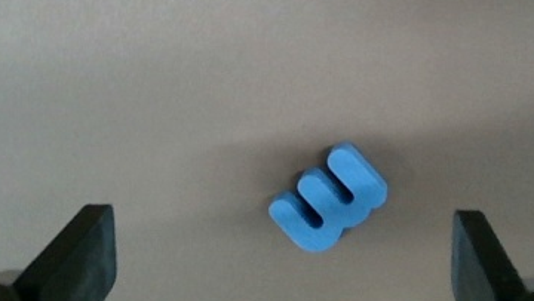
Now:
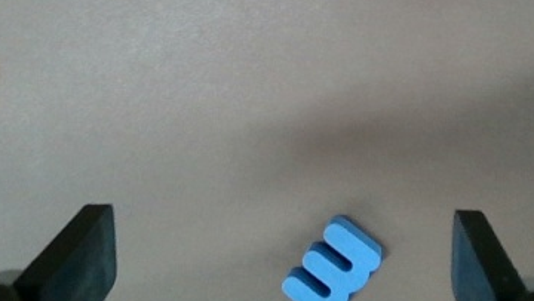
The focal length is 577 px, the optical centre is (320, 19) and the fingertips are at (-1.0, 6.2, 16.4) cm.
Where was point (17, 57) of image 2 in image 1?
out of view
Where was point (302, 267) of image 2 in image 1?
[296, 191]
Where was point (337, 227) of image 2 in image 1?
[344, 153]
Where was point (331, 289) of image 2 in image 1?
[324, 221]
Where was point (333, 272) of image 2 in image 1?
[330, 201]
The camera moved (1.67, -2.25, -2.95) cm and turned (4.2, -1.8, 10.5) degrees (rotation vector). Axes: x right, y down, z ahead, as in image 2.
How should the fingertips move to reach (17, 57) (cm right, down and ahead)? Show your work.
Same point in image 1: out of view, so can't triangulate
Depth ≈ 23.6 cm
Right of the camera = (x - centre x) × depth / focal length = (17 - 320) × 23.6 / 577 = -12.4 cm
Down from the camera = (y - centre y) × depth / focal length = (57 - 19) × 23.6 / 577 = 1.6 cm
Offset = (right, down, depth) - fingertips = (-12.4, 1.6, 23.6) - (-1.0, 6.2, 16.4) = (-11.4, -4.6, 7.2) cm
If I closed now, would that point be between the fingertips? no
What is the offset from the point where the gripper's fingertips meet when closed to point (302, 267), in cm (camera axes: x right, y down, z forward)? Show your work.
Same point in image 1: (296, 191)
Lens distortion: small
Without the rotation = (296, 191) rotated by (-4.2, 1.8, -10.5) degrees = (350, 238)
Shift in x = 350 - 302 = 48 px
Pixels from centre = 350 - 320 = 30 px
Depth = (focal length × move right - pixels from centre × move ahead) / shift = (577 × 1.67 - 30 × (-2.95)) / 48 = (963.59 - (-88.5)) / 48 = 1052.09 / 48 = 21.9 cm
Right of the camera = (x - centre x) × depth / focal length = (302 - 320) × 21.9 / 577 = -0.7 cm
Down from the camera = (y - centre y) × depth / focal length = (267 - 19) × 21.9 / 577 = 9.4 cm
Offset = (right, down, depth) - fingertips = (-0.7, 9.4, 21.9) - (-1.0, 6.2, 16.4) = (0.3, 3.2, 5.5) cm
If I closed now, would that point be between the fingertips? no
